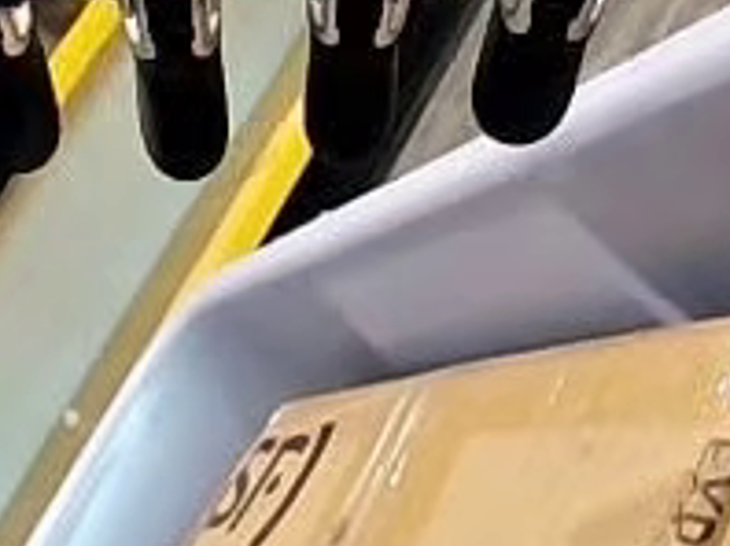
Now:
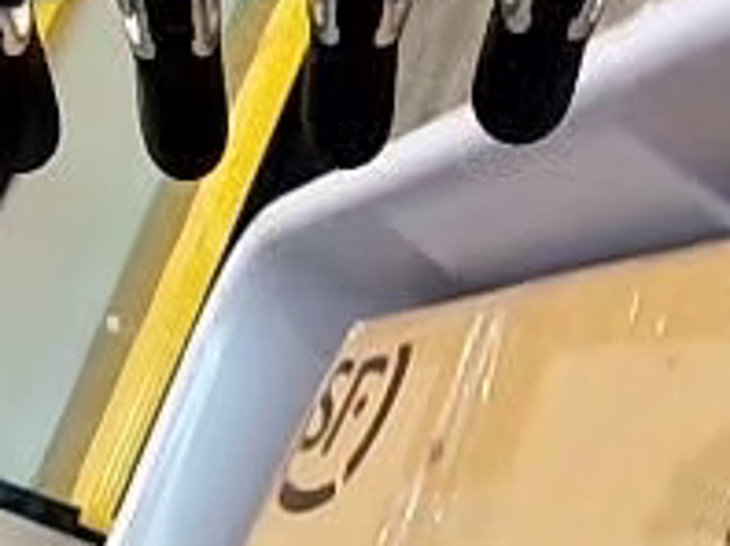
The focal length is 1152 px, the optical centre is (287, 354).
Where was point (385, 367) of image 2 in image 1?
[304, 446]
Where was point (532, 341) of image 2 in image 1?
[450, 423]
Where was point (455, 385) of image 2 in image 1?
[368, 466]
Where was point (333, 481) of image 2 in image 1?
out of view
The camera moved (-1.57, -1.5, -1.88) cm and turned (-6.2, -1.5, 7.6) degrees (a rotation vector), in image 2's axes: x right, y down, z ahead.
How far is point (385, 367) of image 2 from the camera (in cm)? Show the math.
In image 1: (304, 446)
Lens distortion: small
Without the rotation = (304, 446) rotated by (6.2, 1.5, -7.6) degrees = (338, 316)
Shift in y = 316 - 367 = -51 px
Pixels from centre = 316 - 354 = -38 px
Depth = (focal length × move down - pixels from centre × move ahead) / shift = (1152 × (-1.5) - (-38) × (-1.88)) / (-51) = (-1728 - 71.44) / (-51) = -1799.44 / (-51) = 35.3 cm
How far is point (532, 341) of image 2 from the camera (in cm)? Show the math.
In image 1: (450, 423)
Lens distortion: small
Without the rotation = (450, 423) rotated by (6.2, 1.5, -7.6) degrees = (480, 274)
Shift in y = 274 - 341 = -67 px
Pixels from centre = 274 - 354 = -80 px
Depth = (focal length × move down - pixels from centre × move ahead) / shift = (1152 × (-1.5) - (-80) × (-1.88)) / (-67) = (-1728 - 150.4) / (-67) = -1878.4 / (-67) = 28.0 cm
